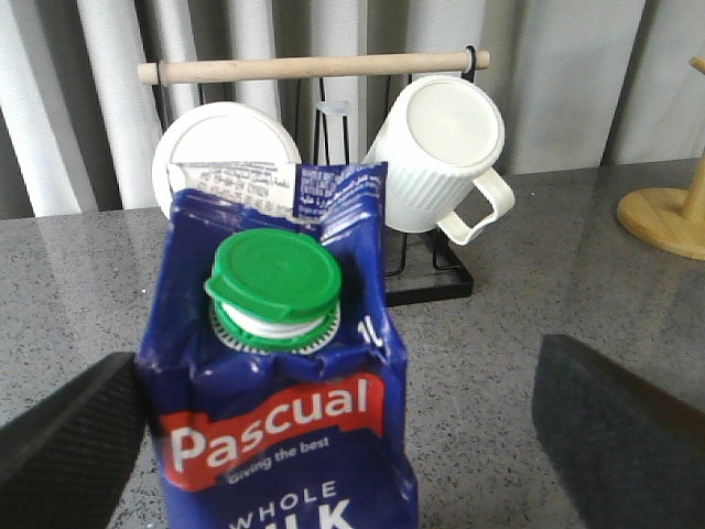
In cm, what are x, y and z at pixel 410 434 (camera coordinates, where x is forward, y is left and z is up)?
(32.0, -3.4, -11.5)

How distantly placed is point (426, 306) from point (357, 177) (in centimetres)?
27.8

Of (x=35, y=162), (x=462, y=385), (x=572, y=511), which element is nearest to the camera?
(x=572, y=511)

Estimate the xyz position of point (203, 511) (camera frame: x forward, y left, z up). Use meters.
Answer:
(0.124, 0.034, -0.062)

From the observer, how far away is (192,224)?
13.7 centimetres

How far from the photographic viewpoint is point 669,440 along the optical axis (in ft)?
0.221

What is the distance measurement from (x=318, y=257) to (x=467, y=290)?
31.3 cm

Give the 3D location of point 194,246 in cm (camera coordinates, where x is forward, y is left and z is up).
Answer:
(13.4, 3.9, -0.1)

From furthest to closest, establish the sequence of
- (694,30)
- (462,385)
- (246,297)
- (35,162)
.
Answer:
(694,30) > (35,162) > (462,385) > (246,297)

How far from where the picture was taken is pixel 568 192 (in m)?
0.596

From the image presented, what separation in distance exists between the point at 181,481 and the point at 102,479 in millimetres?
40

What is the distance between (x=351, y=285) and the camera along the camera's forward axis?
0.445ft

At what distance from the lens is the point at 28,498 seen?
0.066 metres

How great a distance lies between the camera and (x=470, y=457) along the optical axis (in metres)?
0.307

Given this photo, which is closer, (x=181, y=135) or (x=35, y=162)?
(x=181, y=135)

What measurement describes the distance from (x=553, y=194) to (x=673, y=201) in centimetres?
11.6

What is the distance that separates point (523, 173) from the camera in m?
0.654

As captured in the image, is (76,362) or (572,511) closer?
(572,511)

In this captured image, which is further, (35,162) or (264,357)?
(35,162)

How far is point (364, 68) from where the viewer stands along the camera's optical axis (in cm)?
37.7

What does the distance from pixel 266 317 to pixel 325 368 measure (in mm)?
19

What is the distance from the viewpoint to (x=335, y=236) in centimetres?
14.7

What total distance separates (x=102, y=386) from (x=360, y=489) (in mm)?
80
